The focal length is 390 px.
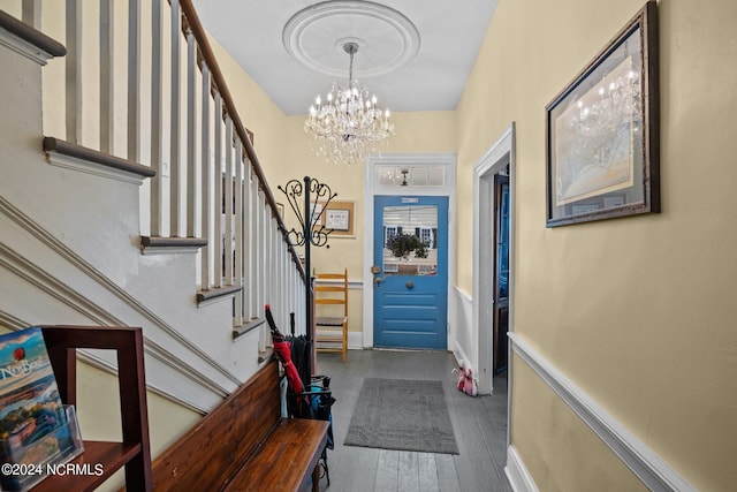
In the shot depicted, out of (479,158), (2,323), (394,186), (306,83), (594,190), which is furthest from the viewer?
(394,186)

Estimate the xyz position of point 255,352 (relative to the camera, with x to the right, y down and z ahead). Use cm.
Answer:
(-54, 51, 186)

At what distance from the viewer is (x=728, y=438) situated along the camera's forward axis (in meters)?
0.80

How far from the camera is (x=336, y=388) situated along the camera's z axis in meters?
3.59

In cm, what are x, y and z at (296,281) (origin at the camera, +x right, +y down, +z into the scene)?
(-47, 23, 254)

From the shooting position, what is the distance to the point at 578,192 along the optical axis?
4.74 ft

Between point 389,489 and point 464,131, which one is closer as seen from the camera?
point 389,489

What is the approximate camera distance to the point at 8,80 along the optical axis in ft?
2.51

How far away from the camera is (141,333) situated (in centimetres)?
75

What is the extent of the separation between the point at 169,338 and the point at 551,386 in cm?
153

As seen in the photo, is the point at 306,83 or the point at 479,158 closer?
the point at 479,158

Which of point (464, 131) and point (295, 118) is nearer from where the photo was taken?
point (464, 131)

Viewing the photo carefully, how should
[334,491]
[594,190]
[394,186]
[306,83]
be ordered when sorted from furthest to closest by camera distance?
[394,186] → [306,83] → [334,491] → [594,190]

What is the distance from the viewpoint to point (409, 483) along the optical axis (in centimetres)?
221

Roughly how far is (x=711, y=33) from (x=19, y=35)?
4.74 ft

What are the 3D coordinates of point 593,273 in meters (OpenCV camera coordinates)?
(0.79, 0.10, 1.35)

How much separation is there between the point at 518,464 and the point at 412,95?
3618 mm

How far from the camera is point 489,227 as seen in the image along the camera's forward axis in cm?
353

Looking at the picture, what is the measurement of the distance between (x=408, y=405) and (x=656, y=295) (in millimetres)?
2524

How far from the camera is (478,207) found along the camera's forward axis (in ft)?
11.6

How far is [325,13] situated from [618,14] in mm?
2095

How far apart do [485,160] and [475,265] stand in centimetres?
96

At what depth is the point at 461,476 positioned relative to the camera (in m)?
2.27
